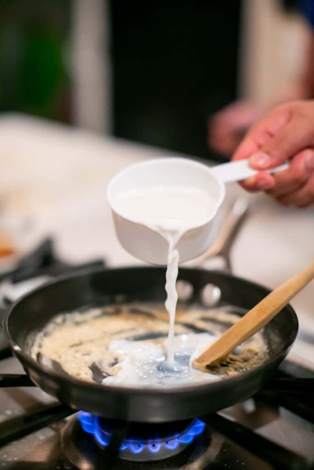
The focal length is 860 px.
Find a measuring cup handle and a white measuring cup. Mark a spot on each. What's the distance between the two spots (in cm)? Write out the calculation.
Measuring cup handle: pixel (239, 170), depth ≈ 74.6 cm
White measuring cup: pixel (173, 177), depth ≈ 74.8 cm
Gap in the image plane ≈ 5.8 cm
Depth gap = 74.8 - 74.6 = 0.2 cm
Total distance = √(gap in the image plane² + depth gap²) = √(5.8² + 0.2²) = 5.8 cm
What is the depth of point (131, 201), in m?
0.721
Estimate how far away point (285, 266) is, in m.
0.984
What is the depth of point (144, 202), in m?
0.718
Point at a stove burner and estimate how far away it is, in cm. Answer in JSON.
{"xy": [144, 436], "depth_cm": 66.6}
